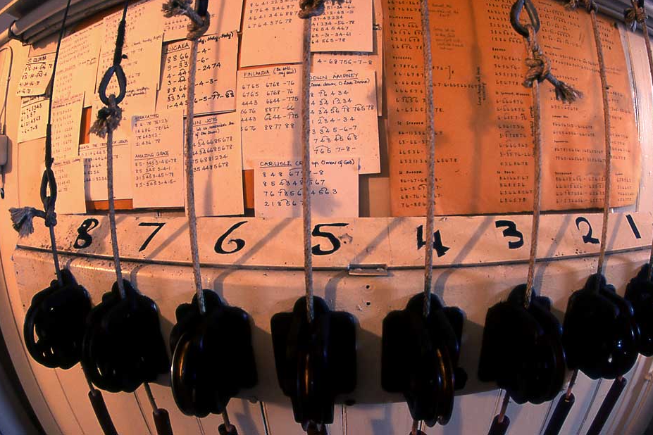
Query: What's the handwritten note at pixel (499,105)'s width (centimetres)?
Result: It's about 28.3 cm across.
